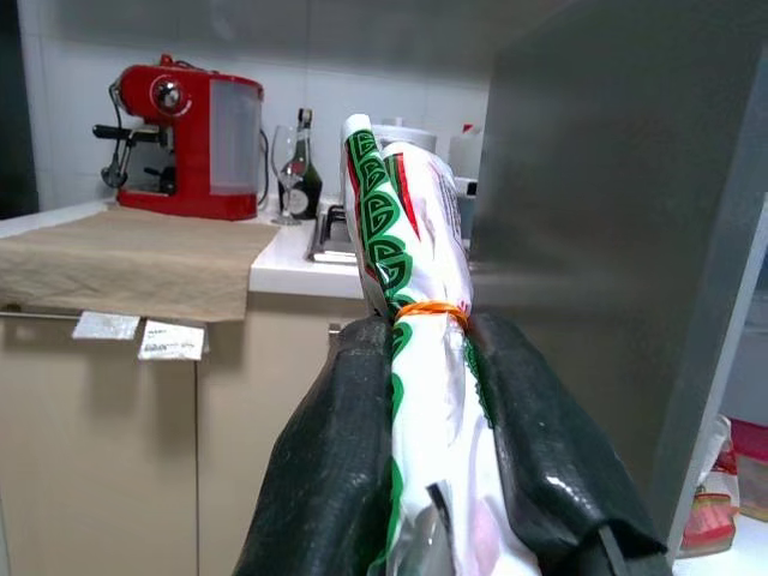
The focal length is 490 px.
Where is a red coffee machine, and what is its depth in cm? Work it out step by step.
Pixel: (185, 149)
Edge pixels: (94, 126), (264, 146)
Size in pixels = √((264 - 94)² + (146 - 126)²) = 171 px
Actual size ≈ 31.8 cm
Depth = focal length × actual size / size in pixels = 490 × 31.8 / 171 = 91.1 cm
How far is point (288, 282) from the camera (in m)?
0.669
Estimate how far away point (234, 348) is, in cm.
69.1
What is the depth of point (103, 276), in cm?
61.9
